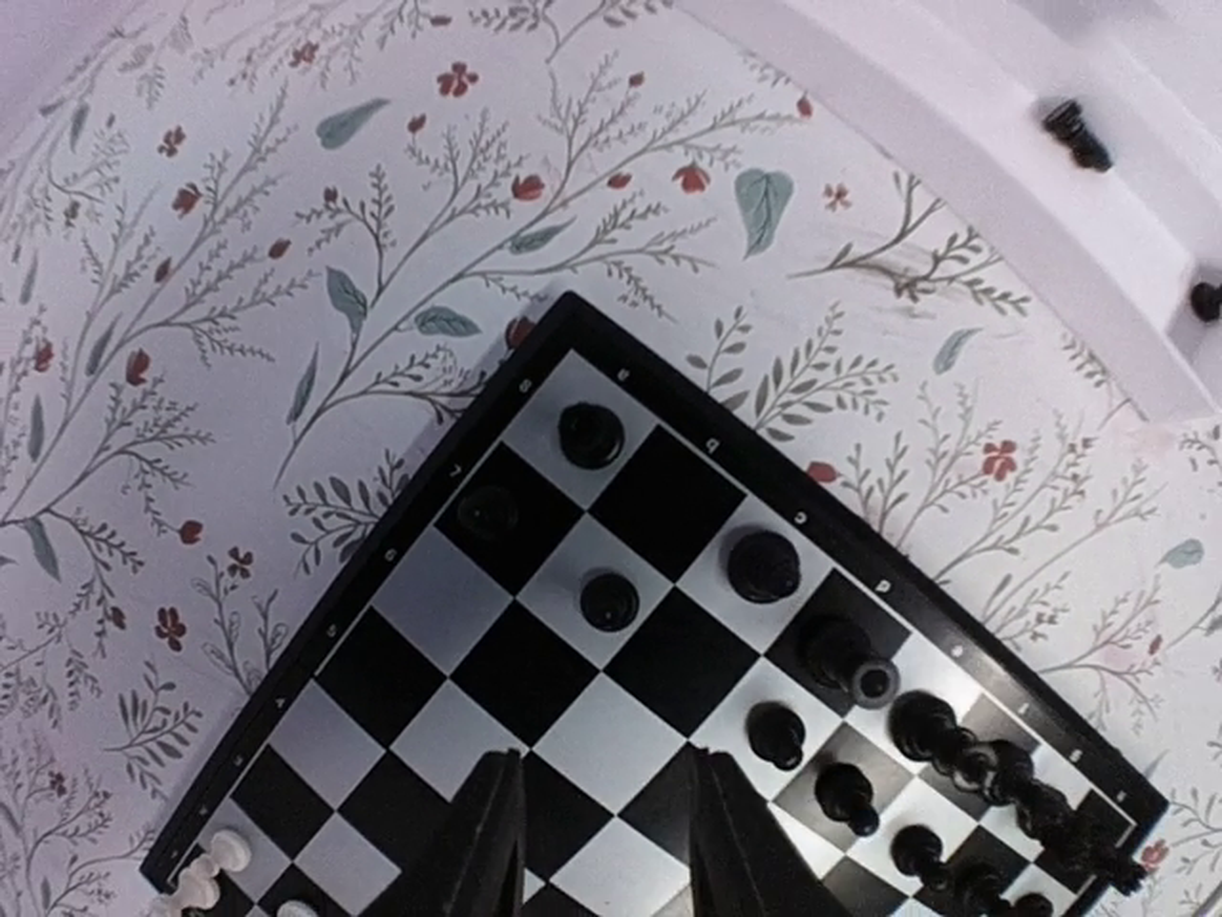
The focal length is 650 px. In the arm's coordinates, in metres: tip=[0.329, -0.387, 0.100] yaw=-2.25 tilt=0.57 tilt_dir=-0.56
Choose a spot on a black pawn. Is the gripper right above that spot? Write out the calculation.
Black pawn: pixel (842, 788)
Spot straight below the gripper: (630, 673)
Gap right in the image ≈ 0.061 m
Gap up in the image ≈ -0.036 m
Image right, in the arm's axes = (cos(yaw), sin(yaw)) = (cos(-2.25), sin(-2.25)) = (-0.628, -0.778)
Image up, in the arm's axes = (-sin(yaw), cos(yaw)) = (0.778, -0.628)
Move = gap right × image right + gap up × image up = 0.061 × (-0.628, -0.778) + (-0.036) × (0.778, -0.628) = (-0.066, -0.025) m
New position = tip + move = (0.329, -0.387) + (-0.066, -0.025) = (0.263, -0.412) m
Length of the move = √((-0.066)² + (-0.025)²) = 0.071 m
Lined up (within 0.02 m)? 0.071 ≥ 0.02, so no
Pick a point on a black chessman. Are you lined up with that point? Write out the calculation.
Black chessman: pixel (842, 660)
Spot straight below the gripper: (630, 673)
Gap right in the image ≈ 0.058 m
Gap up in the image ≈ 0.003 m
Image right, in the arm's axes = (cos(yaw), sin(yaw)) = (cos(-2.25), sin(-2.25)) = (-0.628, -0.778)
Image up, in the arm's axes = (-sin(yaw), cos(yaw)) = (0.778, -0.628)
Move = gap right × image right + gap up × image up = 0.058 × (-0.628, -0.778) + 0.003 × (0.778, -0.628) = (-0.034, -0.047) m
New position = tip + move = (0.329, -0.387) + (-0.034, -0.047) = (0.295, -0.434) m
Length of the move = √((-0.034)² + (-0.047)²) = 0.058 m
Lined up (within 0.02 m)? 0.058 ≥ 0.02, so no
